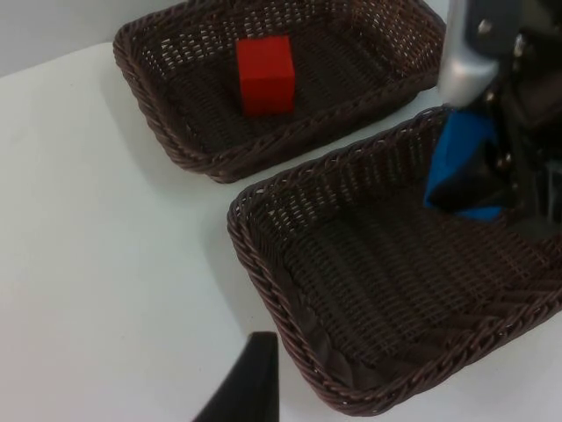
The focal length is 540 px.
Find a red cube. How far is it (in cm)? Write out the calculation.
Position in the image: (266, 76)
Opposite edges: (239, 78), (294, 72)
Span in pixels = sqrt((294 - 239)^2 + (78 - 72)^2) = 55 px
Actual span: about 4.9 cm
Depth = focal length * actual span / span in pixels = 540 * 4.9 / 55 = 48.1 cm
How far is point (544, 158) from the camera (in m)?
0.303
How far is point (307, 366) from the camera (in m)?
0.359
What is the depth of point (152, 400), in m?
0.408
